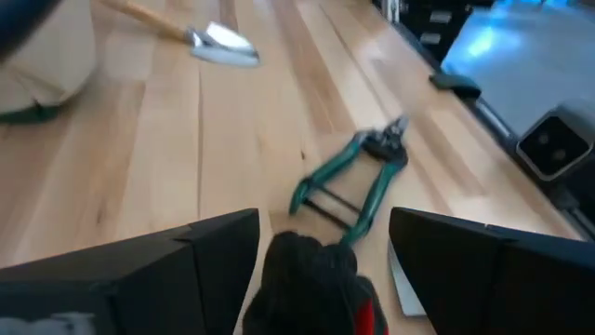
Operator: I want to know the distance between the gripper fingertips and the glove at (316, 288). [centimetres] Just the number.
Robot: 2.5
